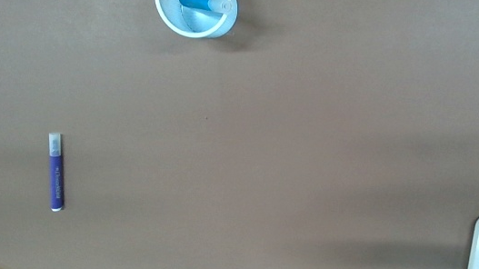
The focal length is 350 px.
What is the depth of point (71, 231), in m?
0.60
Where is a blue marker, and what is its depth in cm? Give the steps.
Position in the image: (56, 171)
Edge pixels: (55, 133), (57, 211)
Apparent size = sqrt((57 - 55)^2 + (211 - 133)^2) = 78 px
Real size ≈ 13.1 cm
Depth = focal length * real size / apparent size = 350 * 13.1 / 78 = 58.8 cm
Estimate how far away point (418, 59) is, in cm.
51.8
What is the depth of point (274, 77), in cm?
52.7
